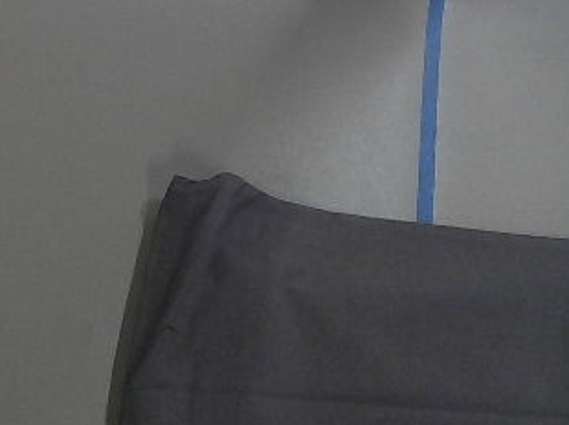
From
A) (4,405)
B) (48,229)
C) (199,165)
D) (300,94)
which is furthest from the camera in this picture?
(300,94)

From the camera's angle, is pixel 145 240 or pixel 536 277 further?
pixel 536 277

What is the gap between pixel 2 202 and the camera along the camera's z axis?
1.345 feet

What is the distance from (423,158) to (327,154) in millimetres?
59

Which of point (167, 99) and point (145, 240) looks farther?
point (167, 99)

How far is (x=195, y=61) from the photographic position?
469mm

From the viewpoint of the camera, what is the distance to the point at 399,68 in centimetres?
51.1

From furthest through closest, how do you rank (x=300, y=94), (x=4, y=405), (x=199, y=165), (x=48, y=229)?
(x=300, y=94)
(x=199, y=165)
(x=48, y=229)
(x=4, y=405)

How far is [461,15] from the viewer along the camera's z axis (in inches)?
21.24

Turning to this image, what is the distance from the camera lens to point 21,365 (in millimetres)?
389

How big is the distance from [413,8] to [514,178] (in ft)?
0.40

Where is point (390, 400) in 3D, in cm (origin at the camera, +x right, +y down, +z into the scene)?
(5.4, 9.6, 44.2)

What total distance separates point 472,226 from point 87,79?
230 mm

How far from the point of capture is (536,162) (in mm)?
523

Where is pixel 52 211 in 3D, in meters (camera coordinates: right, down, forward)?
(-0.115, 0.000, 0.417)

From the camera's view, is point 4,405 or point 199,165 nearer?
point 4,405

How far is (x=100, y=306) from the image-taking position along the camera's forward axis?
1.346 feet

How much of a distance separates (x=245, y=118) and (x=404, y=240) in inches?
4.37

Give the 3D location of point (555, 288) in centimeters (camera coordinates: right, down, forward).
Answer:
(15.4, 4.3, 49.7)

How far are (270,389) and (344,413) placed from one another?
0.04 m

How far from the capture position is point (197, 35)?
0.47 metres

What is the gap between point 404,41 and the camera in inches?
20.43

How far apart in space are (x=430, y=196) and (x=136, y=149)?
16.9cm
